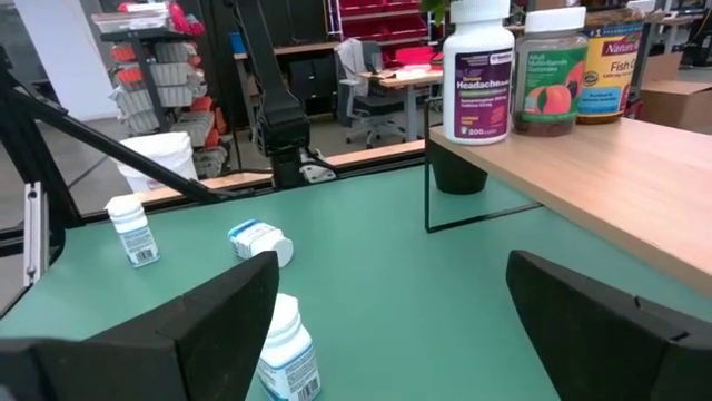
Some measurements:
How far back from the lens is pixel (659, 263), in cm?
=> 18.6 cm
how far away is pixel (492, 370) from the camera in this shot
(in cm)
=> 29.6 cm
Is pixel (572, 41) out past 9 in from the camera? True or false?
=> True
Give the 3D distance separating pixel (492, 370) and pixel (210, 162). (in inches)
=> 108.6 in
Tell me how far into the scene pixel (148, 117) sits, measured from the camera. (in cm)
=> 231.2 cm
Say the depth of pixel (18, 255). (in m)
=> 0.559 m
